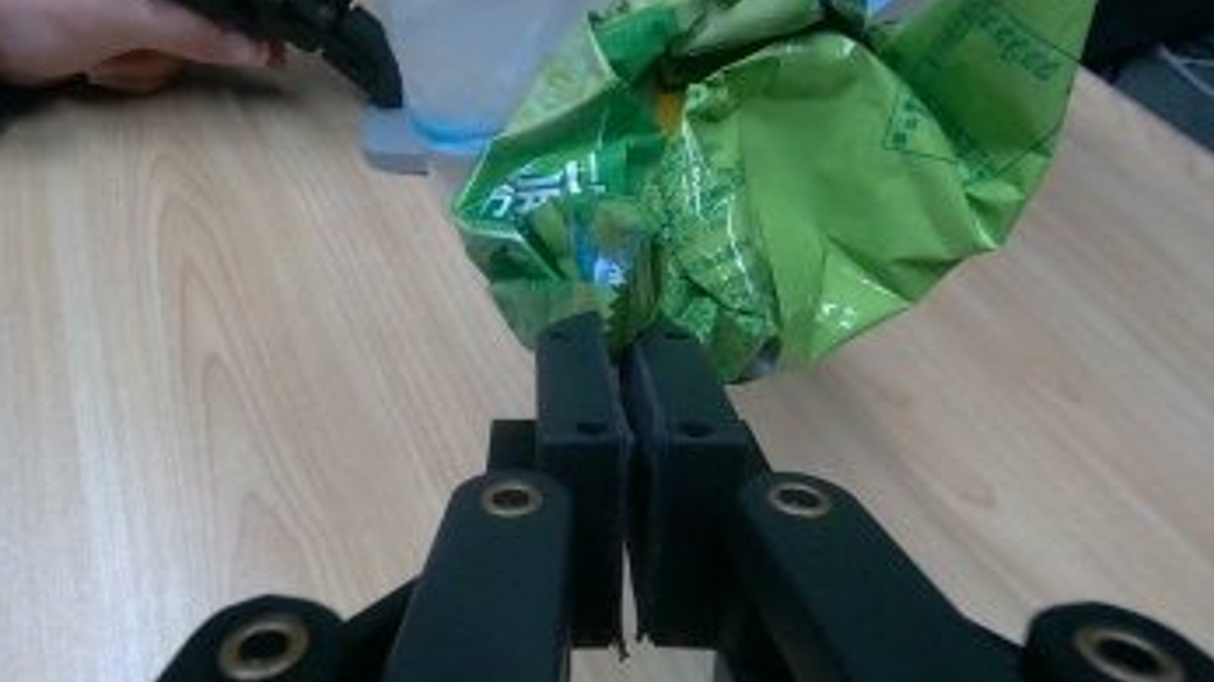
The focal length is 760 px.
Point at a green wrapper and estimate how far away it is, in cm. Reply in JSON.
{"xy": [764, 222], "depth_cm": 13.4}
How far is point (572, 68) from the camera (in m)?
0.138
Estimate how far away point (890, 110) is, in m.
0.124
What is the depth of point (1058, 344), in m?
0.299
